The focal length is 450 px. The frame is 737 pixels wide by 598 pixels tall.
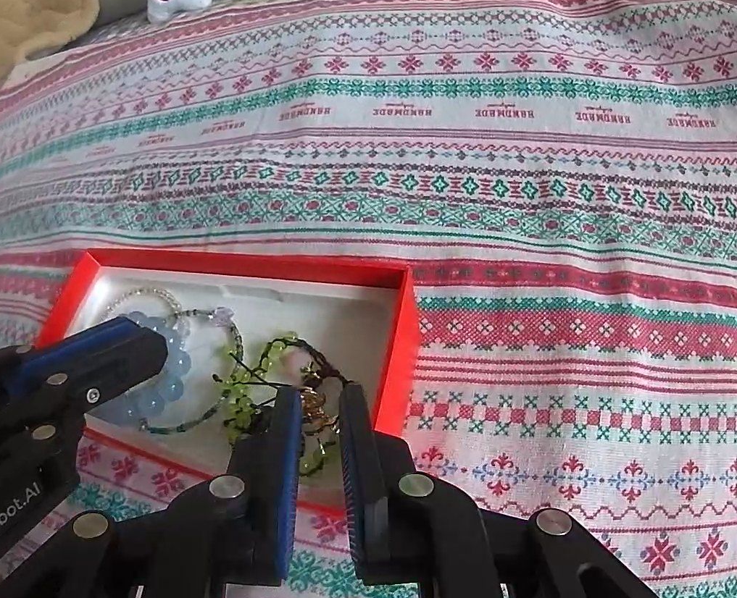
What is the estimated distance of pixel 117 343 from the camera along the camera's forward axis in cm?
14.3

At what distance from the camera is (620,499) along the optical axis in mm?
150

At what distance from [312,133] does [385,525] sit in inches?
10.72

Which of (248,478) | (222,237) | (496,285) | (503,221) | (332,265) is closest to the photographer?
(248,478)

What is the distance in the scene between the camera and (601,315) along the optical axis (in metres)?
0.190

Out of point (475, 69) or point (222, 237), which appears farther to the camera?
point (475, 69)

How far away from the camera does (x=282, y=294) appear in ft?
0.618

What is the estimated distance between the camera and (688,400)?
163 millimetres

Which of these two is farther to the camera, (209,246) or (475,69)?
(475,69)

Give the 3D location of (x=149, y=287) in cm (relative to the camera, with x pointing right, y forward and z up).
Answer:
(-11.0, 20.6, 0.5)

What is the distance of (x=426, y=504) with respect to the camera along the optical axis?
0.250ft

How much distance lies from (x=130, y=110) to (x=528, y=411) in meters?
0.420

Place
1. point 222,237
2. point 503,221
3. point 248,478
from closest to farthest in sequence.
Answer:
point 248,478 → point 503,221 → point 222,237

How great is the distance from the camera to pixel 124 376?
0.141 metres

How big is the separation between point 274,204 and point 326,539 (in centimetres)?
18.1

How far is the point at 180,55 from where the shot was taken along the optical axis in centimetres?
36.5

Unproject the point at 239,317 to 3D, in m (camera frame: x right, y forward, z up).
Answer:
(-0.056, 0.190, -0.008)

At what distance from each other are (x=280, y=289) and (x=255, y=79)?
237 mm

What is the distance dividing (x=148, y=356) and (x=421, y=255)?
0.137 meters

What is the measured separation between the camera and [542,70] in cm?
27.7

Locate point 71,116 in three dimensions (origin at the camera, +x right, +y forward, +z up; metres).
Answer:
(-0.325, 0.385, 0.204)

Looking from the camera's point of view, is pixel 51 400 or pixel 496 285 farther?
pixel 496 285

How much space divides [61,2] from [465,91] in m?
0.729
